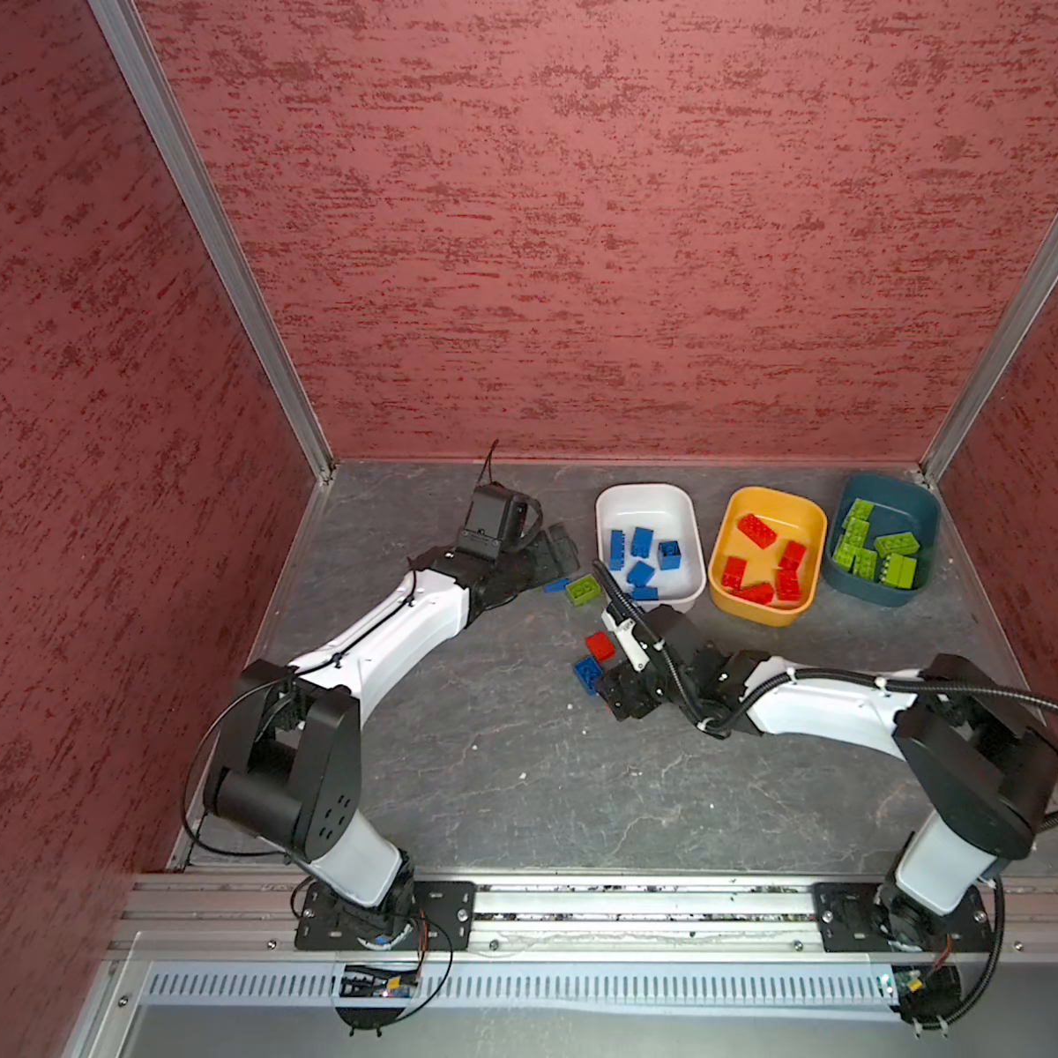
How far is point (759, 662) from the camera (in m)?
0.662
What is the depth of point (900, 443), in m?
1.240
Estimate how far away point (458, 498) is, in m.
1.186
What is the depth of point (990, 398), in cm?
110.8
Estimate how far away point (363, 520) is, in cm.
115.5
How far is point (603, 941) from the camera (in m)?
0.745
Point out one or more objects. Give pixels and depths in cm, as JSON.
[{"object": "red lego brick small", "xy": [752, 525], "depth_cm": 112.1}, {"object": "green lego brick", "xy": [859, 523], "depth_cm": 111.3}, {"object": "green lego brick on side", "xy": [899, 571], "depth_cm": 104.4}, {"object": "green lego brick", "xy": [855, 537], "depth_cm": 108.1}, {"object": "green lego brick flat", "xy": [898, 543], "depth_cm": 109.8}, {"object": "aluminium front rail", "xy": [177, 918], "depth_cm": 76.7}]
